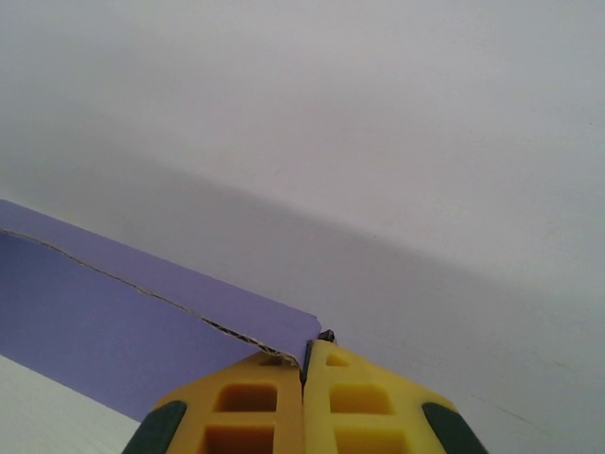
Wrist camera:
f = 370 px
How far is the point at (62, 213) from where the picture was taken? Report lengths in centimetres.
28.1

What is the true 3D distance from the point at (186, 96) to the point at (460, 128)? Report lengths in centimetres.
22.4

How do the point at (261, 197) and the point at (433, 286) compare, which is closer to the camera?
point at (433, 286)

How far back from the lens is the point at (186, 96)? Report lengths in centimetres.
31.7

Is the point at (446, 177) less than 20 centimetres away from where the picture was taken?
no

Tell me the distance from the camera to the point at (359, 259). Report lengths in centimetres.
23.0

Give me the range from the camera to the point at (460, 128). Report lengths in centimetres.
26.1

